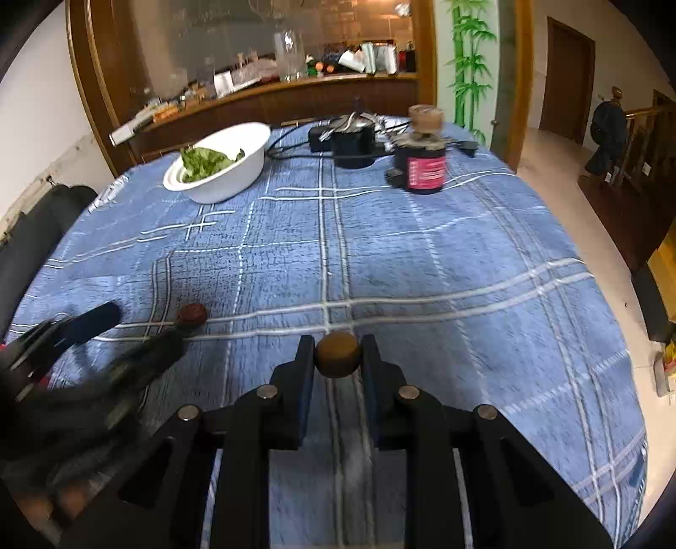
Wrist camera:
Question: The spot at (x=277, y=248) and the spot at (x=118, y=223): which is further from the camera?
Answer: the spot at (x=118, y=223)

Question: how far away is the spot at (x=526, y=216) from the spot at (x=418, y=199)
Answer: 10.5 cm

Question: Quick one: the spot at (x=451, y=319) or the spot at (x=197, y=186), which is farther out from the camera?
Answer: the spot at (x=197, y=186)

